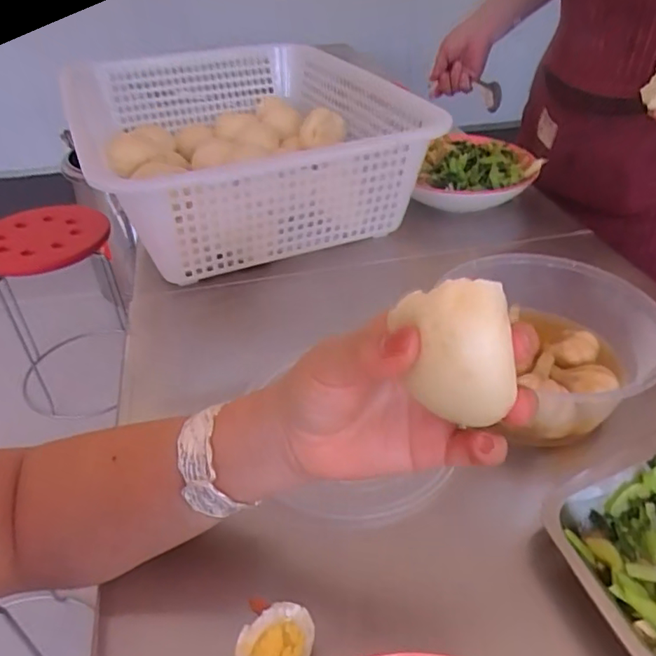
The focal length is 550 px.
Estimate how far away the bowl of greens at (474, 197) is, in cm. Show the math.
Edges: (416, 183), (533, 182)
Real size ~ 15.2 cm
Size in the image = sqrt((533 - 416)**2 + (183 - 182)**2) = 117 px
Distance = focal length * real size / size in the image = 550 * 15.2 / 117 = 71.5 cm
